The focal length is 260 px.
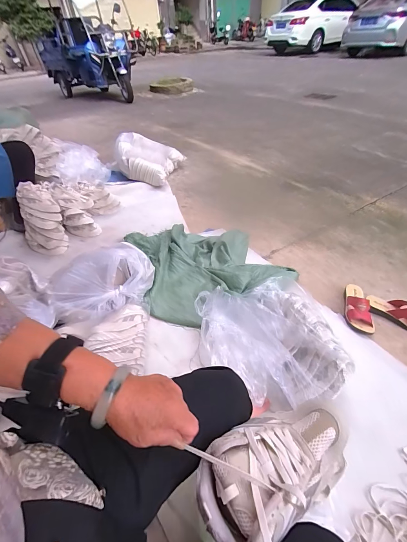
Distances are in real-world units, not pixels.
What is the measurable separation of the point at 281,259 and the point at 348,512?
894 mm

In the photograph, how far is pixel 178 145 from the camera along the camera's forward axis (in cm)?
263.5

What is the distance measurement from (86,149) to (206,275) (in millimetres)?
1432

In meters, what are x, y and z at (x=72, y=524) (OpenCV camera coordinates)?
(-0.112, 0.218, 0.227)

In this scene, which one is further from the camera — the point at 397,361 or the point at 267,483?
the point at 397,361

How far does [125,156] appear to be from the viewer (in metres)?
1.930

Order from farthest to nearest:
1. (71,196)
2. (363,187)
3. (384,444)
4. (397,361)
(363,187)
(71,196)
(397,361)
(384,444)

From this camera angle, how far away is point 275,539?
0.286 metres

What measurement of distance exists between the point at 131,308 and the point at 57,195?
2.786 ft

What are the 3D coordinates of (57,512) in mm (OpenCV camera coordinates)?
(-124, 205, 225)

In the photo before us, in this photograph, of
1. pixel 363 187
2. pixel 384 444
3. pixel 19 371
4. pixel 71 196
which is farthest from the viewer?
pixel 363 187

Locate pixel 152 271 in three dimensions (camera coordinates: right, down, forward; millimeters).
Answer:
(-200, 2, 1043)

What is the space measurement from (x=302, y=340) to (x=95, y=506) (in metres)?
0.647

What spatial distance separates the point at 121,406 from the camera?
26.3 cm

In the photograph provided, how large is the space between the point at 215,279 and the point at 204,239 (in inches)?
12.20

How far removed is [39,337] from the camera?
0.273 metres

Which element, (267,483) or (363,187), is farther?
(363,187)

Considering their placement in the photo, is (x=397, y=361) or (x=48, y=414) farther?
(x=397, y=361)

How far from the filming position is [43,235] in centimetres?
126.4

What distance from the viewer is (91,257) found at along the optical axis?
823 millimetres

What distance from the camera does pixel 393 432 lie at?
71.9 cm

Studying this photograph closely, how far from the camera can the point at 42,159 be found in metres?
1.438

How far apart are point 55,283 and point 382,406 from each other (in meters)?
1.057
